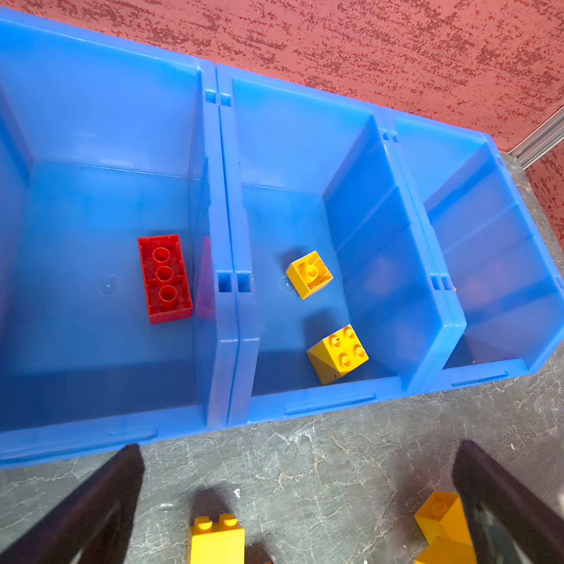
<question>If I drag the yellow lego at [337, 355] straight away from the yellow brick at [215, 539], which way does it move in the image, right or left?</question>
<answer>Right</answer>
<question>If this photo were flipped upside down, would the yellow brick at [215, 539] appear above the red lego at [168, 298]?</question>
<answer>Yes</answer>
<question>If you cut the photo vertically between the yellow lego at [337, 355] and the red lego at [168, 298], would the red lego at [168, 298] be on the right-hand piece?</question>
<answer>No</answer>
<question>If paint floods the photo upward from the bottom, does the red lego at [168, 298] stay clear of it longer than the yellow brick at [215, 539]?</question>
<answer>Yes</answer>
